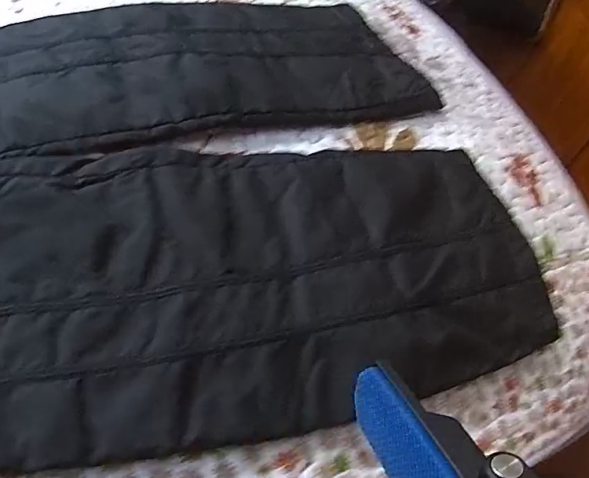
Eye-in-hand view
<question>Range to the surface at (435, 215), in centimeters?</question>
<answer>About 36.8 centimeters</answer>
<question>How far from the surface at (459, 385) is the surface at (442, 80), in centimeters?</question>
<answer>About 39.8 centimeters</answer>
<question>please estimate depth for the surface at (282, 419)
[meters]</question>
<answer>About 0.246 meters</answer>
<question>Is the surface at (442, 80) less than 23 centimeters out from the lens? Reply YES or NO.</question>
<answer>NO</answer>
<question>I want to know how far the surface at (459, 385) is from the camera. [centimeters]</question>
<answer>About 30.9 centimeters</answer>
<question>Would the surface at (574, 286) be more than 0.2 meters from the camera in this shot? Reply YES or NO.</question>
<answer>YES</answer>
